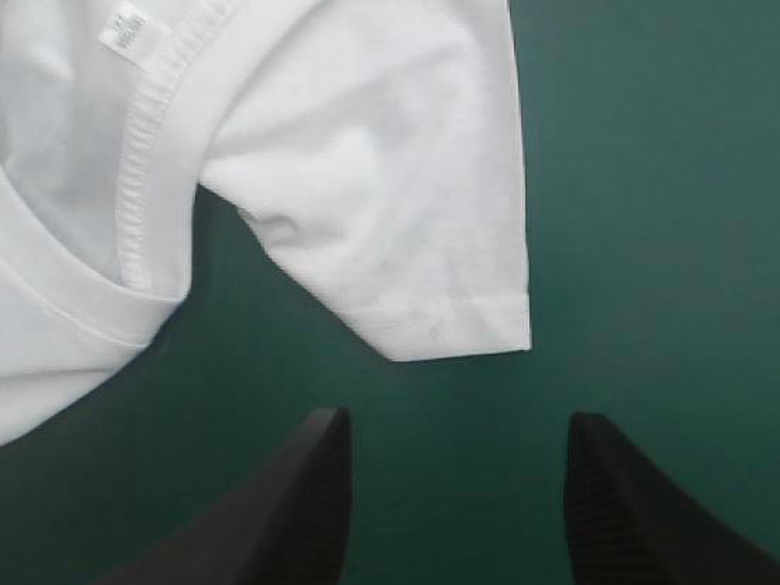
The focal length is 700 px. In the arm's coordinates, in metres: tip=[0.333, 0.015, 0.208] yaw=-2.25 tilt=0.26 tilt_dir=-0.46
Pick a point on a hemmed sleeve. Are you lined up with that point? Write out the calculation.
Hemmed sleeve: pixel (412, 183)
Where the gripper would land: (474, 330)
Error right in the picture ≈ -0.023 m
Error up in the picture ≈ 0.051 m
Picture right, in the arm's axes = (cos(yaw), sin(yaw)) = (cos(-2.25), sin(-2.25)) = (-0.628, -0.778)
Picture up, in the arm's axes = (-sin(yaw), cos(yaw)) = (0.778, -0.628)
Move = error right * picture right + error up * picture up = -0.023 * (-0.628, -0.778) + 0.051 * (0.778, -0.628) = (0.054, -0.014) m
New position = tip + move = (0.333, 0.015) + (0.054, -0.014) = (0.387, 0.001) m
Distance to move = sqrt(0.054^2 + (-0.014)^2) = 0.056 m
Lined up (within 0.02 m)? 0.056 >= 0.02, so no
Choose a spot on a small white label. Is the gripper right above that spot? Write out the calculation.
Small white label: pixel (125, 29)
Where the gripper would land: (474, 330)
Error right in the picture ≈ -0.119 m
Error up in the picture ≈ 0.100 m
Picture right, in the arm's axes = (cos(yaw), sin(yaw)) = (cos(-2.25), sin(-2.25)) = (-0.628, -0.778)
Picture up, in the arm's axes = (-sin(yaw), cos(yaw)) = (0.778, -0.628)
Move = error right * picture right + error up * picture up = -0.119 * (-0.628, -0.778) + 0.100 * (0.778, -0.628) = (0.153, 0.030) m
New position = tip + move = (0.333, 0.015) + (0.153, 0.030) = (0.486, 0.045) m
Distance to move = sqrt(0.153^2 + 0.030^2) = 0.156 m
Lined up (within 0.02 m)? 0.156 >= 0.02, so no
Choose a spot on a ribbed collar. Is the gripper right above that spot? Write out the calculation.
Ribbed collar: pixel (157, 156)
Where the gripper would land: (474, 330)
Error right in the picture ≈ -0.110 m
Error up in the picture ≈ 0.058 m
Picture right, in the arm's axes = (cos(yaw), sin(yaw)) = (cos(-2.25), sin(-2.25)) = (-0.628, -0.778)
Picture up, in the arm's axes = (-sin(yaw), cos(yaw)) = (0.778, -0.628)
Move = error right * picture right + error up * picture up = -0.110 * (-0.628, -0.778) + 0.058 * (0.778, -0.628) = (0.114, 0.049) m
New position = tip + move = (0.333, 0.015) + (0.114, 0.049) = (0.447, 0.064) m
Distance to move = sqrt(0.114^2 + 0.049^2) = 0.124 m
Lined up (within 0.02 m)? 0.124 >= 0.02, so no
